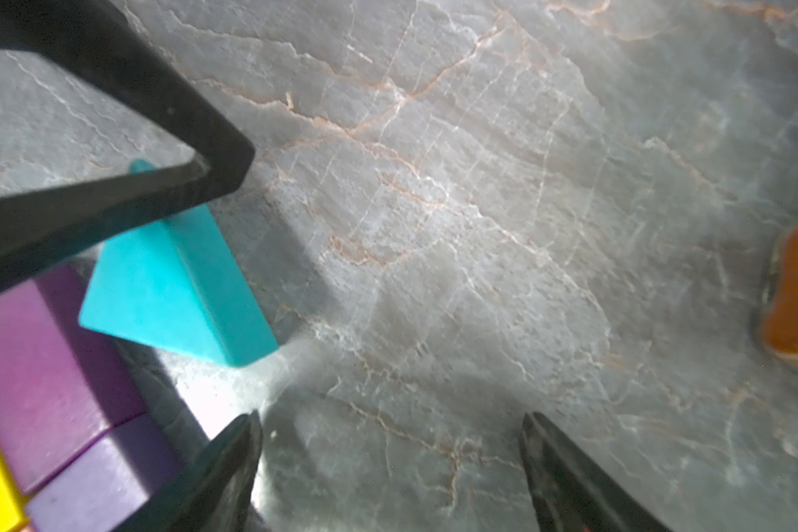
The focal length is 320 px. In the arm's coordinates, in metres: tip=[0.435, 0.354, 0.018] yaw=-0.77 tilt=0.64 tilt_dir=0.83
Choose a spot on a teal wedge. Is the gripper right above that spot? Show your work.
Teal wedge: at (170, 280)
Spot straight below the gripper: (393, 423)
Offset right in the picture ≈ -0.061 m
Offset up in the picture ≈ 0.040 m
Picture right, in the arm's axes = (cos(yaw), sin(yaw)) = (cos(-0.77), sin(-0.77)) = (0.718, -0.696)
Picture up, in the arm's axes = (-sin(yaw), cos(yaw)) = (0.696, 0.718)
Move = offset right * picture right + offset up * picture up = -0.061 * (0.718, -0.696) + 0.040 * (0.696, 0.718) = (-0.016, 0.071) m
Goal = tip + move = (0.435, 0.354) + (-0.016, 0.071) = (0.419, 0.425) m
Length of the move = sqrt((-0.016)^2 + 0.071^2) = 0.073 m
Lined up (within 0.02 m)? 0.073 >= 0.02, so no
